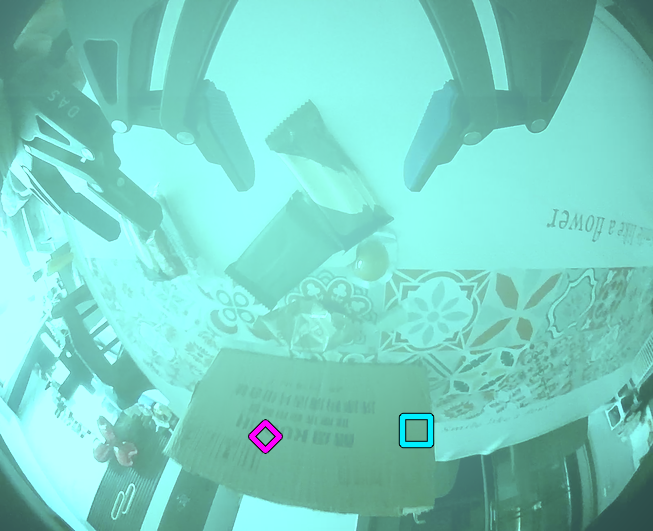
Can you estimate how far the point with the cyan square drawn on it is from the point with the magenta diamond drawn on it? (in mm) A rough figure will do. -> 124 millimeters
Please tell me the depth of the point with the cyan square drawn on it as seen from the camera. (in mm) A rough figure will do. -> 159 millimeters
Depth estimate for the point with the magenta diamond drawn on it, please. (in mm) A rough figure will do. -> 162 millimeters
